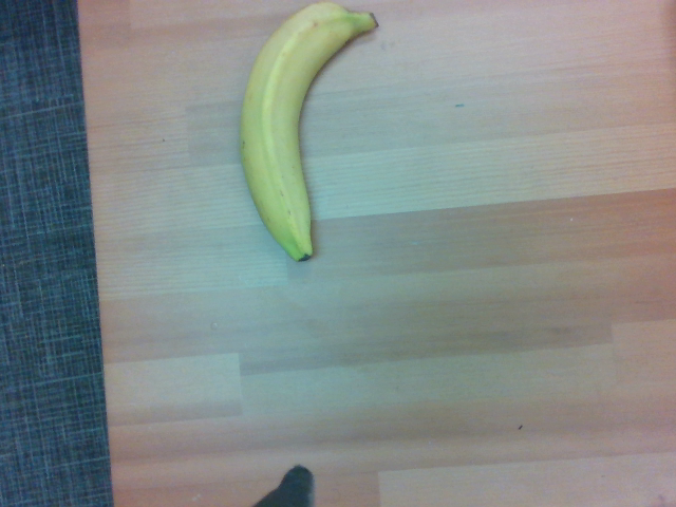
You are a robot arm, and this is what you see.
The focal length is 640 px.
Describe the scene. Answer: A single piece of fruit, a yellow banana with slightly green ends, lies on a light wooden surface made of joined strips. A dark woven-looking surface runs along the left side. A dark, rounded tip pokes in at the bottom edge.
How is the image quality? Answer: Slightly soft and hazy
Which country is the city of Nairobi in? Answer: Nairobi is in Kenya.
Any idea how far the single yellow banana at 277,136 is from the point at 470,323 (centimeters)? Answer: around 17.6 cm
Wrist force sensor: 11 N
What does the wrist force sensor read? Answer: 11 N
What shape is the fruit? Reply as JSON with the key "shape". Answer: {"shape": "curved"}
Let me know the depth of the single yellow banana at 277,136. In centimeters, please. Answer: around 40.8 cm
